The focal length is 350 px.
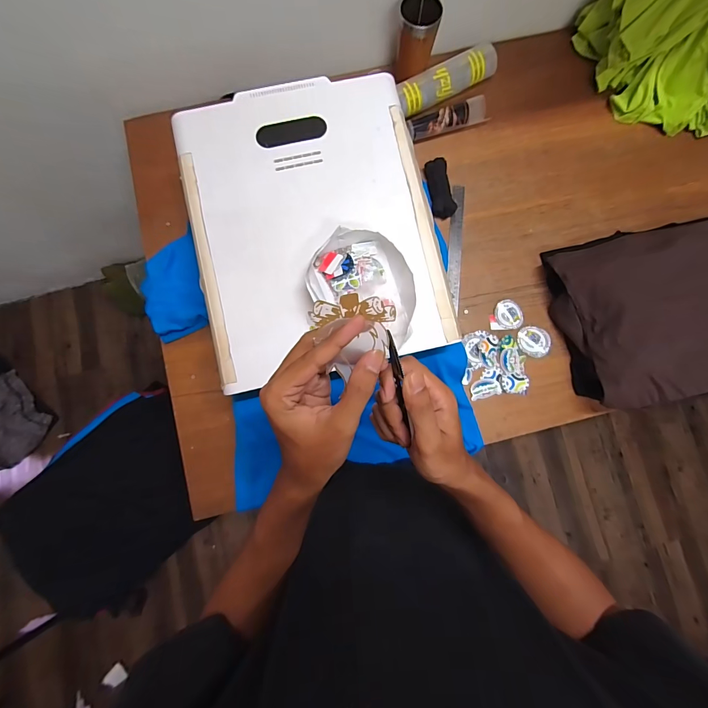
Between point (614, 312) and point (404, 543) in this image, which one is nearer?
point (404, 543)

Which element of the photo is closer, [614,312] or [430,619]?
[430,619]

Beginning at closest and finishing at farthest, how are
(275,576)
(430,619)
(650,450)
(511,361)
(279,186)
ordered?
(275,576), (430,619), (279,186), (511,361), (650,450)

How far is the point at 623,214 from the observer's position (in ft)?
2.602

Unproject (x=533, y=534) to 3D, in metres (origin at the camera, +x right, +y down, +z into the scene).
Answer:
(0.175, 0.175, 0.341)

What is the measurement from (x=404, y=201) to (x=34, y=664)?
2.096 meters

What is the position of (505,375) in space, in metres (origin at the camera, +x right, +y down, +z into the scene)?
(0.314, 0.045, 0.727)

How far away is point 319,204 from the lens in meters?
0.603

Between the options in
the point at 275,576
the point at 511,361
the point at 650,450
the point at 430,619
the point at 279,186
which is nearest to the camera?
the point at 275,576

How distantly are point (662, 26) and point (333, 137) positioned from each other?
2.248 ft

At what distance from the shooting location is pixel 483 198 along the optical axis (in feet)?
2.606

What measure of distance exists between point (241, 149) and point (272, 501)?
581 mm

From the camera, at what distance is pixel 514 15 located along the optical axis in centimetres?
85.7

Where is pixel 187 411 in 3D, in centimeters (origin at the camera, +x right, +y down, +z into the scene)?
(-33.6, 11.5, 70.8)

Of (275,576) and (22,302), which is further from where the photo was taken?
(22,302)

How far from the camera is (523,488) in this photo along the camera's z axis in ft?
4.842

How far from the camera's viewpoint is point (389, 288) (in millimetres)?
585

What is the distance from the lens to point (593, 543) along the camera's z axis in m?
1.440

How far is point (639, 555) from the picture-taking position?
4.738 ft

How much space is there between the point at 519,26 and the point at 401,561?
1202mm

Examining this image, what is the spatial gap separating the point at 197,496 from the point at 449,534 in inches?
20.07

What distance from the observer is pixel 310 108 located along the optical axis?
2.025 ft

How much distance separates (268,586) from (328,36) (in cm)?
134.0
